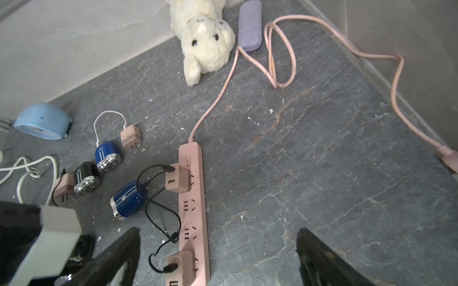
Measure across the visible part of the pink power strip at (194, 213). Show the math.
True size: about 4.8 cm
Opposite edges: (179, 215), (205, 213)
Size in the image = sqrt((205 - 179)^2 + (215 - 213)^2) = 26 px
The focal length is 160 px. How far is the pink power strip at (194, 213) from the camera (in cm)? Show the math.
Depth = focal length * true size / size in the image = 160 * 4.8 / 26 = 29.5 cm
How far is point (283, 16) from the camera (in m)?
0.431
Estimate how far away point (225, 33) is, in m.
0.383
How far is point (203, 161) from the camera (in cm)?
34.5
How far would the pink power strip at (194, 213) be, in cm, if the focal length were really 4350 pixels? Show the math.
Depth = focal length * true size / size in the image = 4350 * 4.8 / 26 = 803.1 cm
